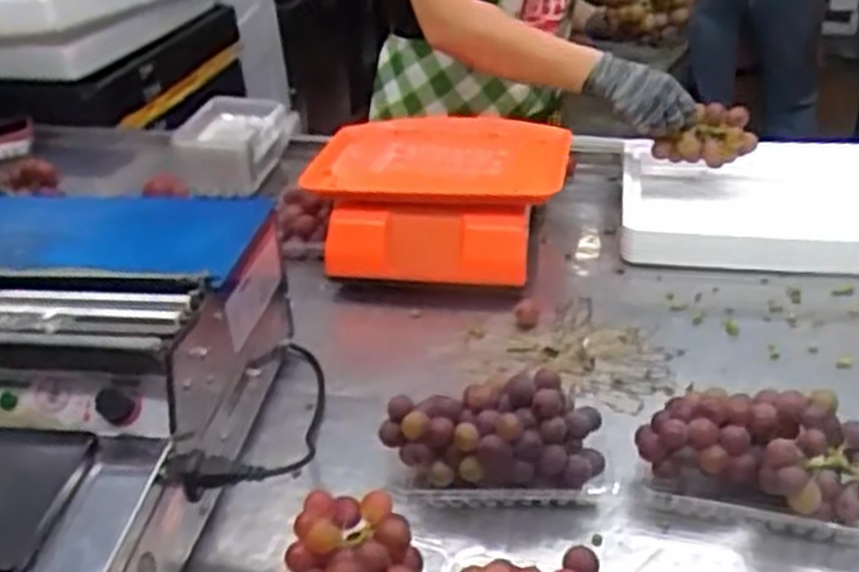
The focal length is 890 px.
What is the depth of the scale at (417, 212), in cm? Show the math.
Edge pixels: (299, 179), (562, 189)
Real span ~ 34.9 cm
Apparent span = sqrt((562 - 299)**2 + (189 - 179)**2) = 263 px
Depth = focal length * real span / apparent span = 890 * 34.9 / 263 = 118.1 cm
